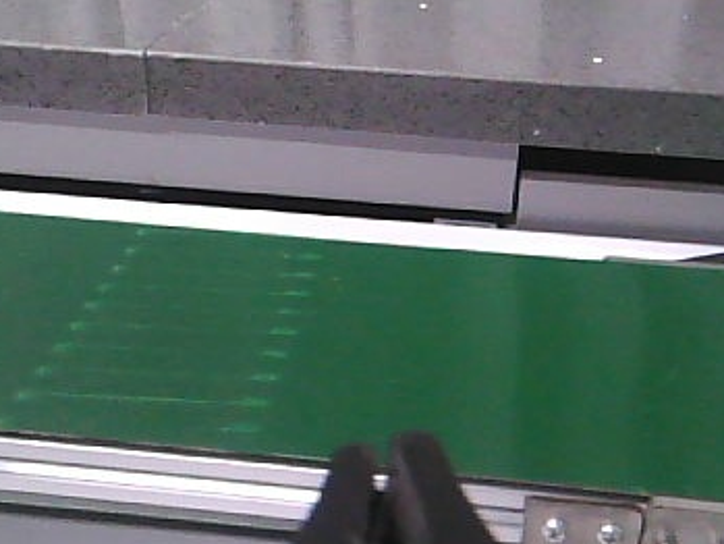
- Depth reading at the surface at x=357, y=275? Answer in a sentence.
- The photo places the surface at x=357, y=275 at a depth of 41.2 centimetres.
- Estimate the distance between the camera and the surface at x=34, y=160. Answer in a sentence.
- The range from the camera to the surface at x=34, y=160 is 64.1 centimetres.
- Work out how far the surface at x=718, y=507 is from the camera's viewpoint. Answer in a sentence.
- The depth of the surface at x=718, y=507 is 29.1 centimetres.
